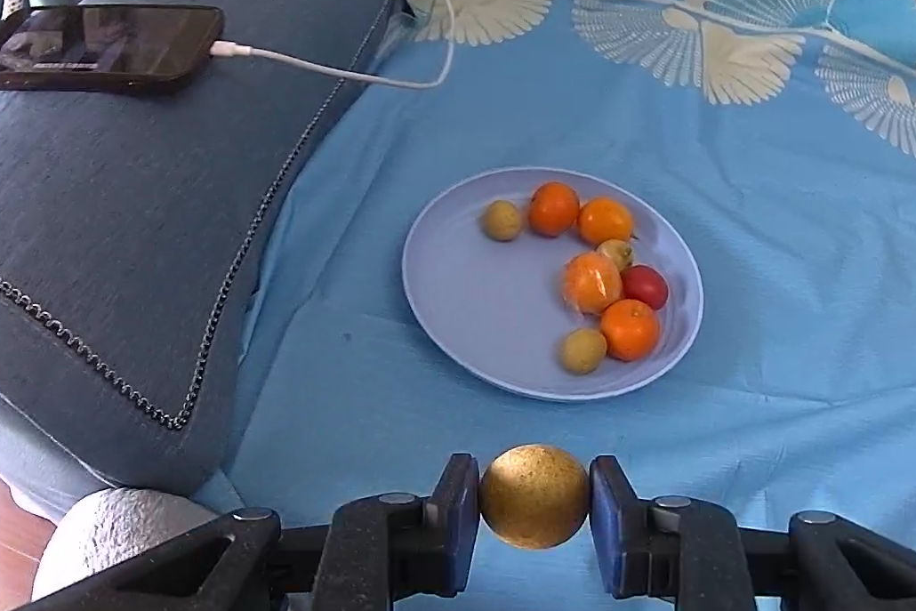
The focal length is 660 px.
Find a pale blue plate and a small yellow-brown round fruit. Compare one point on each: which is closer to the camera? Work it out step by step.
Pale blue plate: pixel (484, 300), depth ≈ 41.3 cm
Small yellow-brown round fruit: pixel (534, 496), depth ≈ 12.6 cm
Comparison: 12.6 < 41.3
Closer to the camera: small yellow-brown round fruit
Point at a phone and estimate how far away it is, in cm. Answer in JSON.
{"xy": [44, 47], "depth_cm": 27.2}
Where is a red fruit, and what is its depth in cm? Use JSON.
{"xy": [642, 284], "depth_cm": 41.6}
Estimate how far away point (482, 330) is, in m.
0.40
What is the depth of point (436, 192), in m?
0.47
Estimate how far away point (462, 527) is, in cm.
10.8
